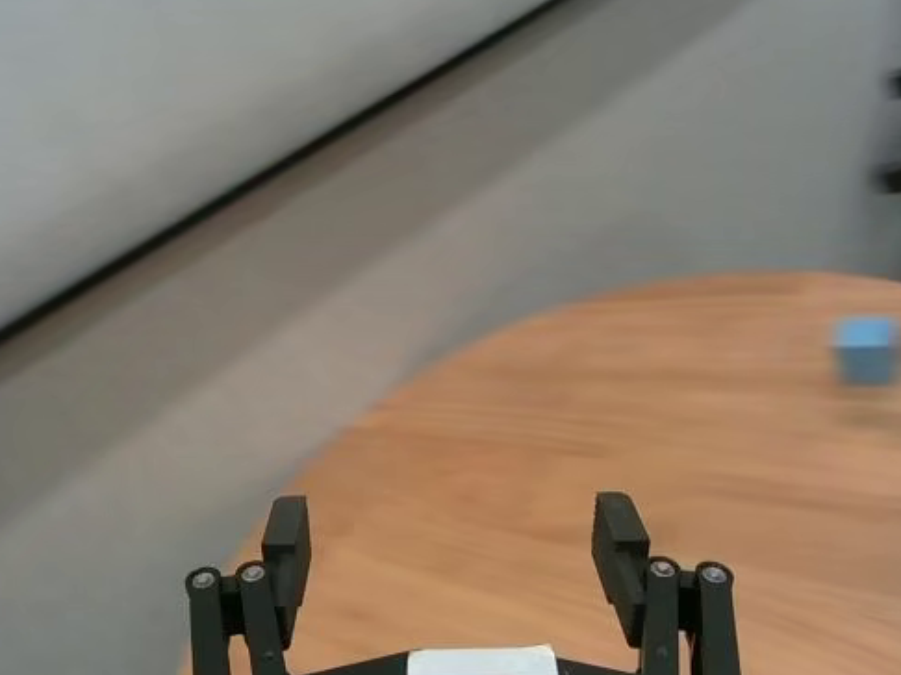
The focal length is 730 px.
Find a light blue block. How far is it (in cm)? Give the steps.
Location: (868, 347)
Edges: (868, 318), (868, 384)
Span in pixels = 384 - 318 = 66 px
Real span ~ 4.1 cm
Distance = focal length * real span / span in pixels = 730 * 4.1 / 66 = 45.3 cm
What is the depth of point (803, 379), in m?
0.478
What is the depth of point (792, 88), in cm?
100.6
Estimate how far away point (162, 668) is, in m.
0.627
